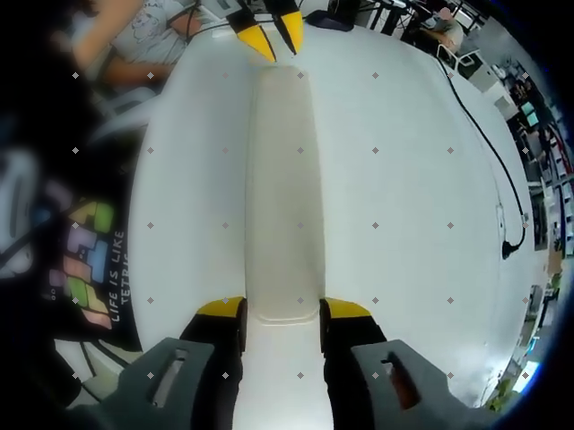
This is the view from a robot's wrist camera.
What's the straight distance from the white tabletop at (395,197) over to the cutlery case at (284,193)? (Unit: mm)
119
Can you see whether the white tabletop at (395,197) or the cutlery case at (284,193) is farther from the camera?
white tabletop
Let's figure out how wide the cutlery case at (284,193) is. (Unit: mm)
54
